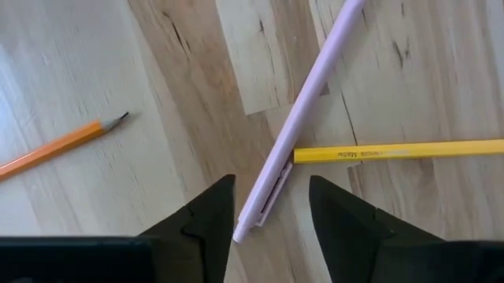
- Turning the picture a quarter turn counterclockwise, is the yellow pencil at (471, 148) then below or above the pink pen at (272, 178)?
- Above.
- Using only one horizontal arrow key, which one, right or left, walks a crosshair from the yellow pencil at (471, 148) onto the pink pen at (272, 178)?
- Left.
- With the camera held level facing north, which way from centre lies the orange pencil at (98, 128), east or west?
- West.
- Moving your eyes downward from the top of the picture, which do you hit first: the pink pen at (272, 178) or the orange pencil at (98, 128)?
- The orange pencil.
